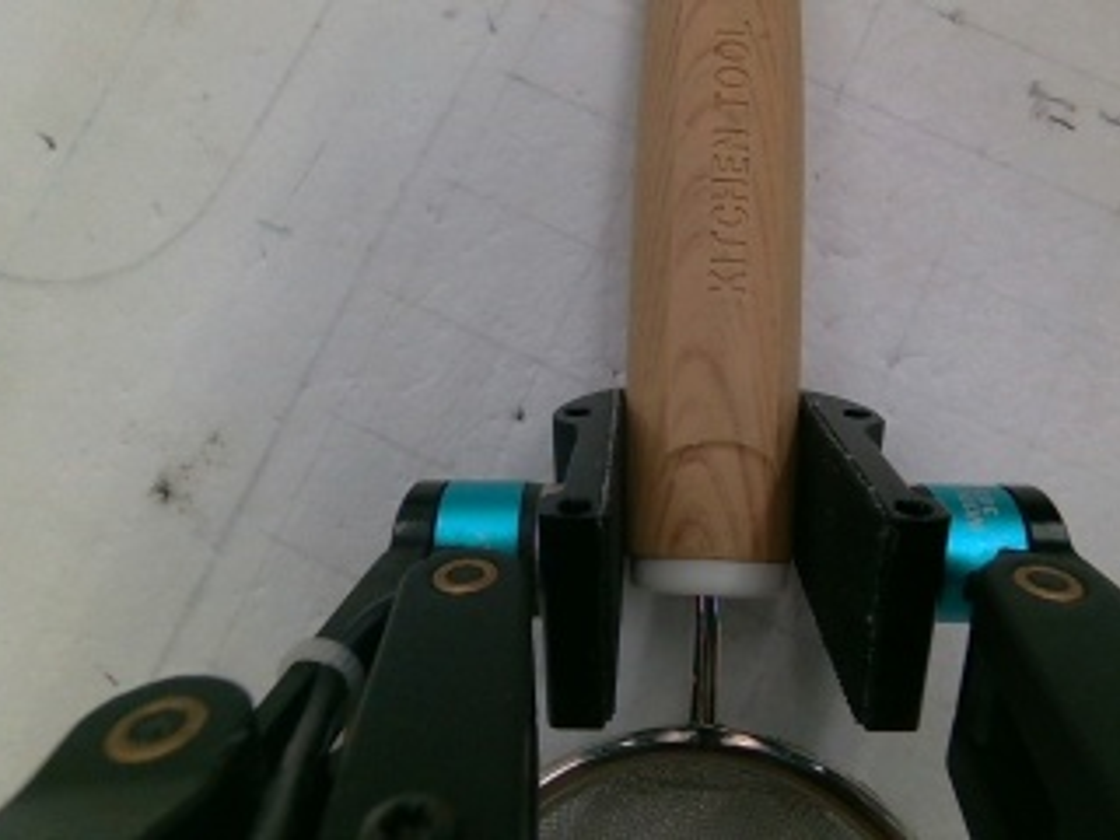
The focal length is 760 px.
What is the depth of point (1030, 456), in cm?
11.2
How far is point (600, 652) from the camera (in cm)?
7.1
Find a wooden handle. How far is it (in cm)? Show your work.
Location: (715, 250)
Opposite edges: (631, 293), (795, 299)
Apparent span = √((795 - 631)² + (299 - 293)²) = 164 px
True span ≈ 1.9 cm
Depth = focal length × true span / apparent span = 760 × 1.9 / 164 = 8.8 cm
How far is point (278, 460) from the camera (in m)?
0.112
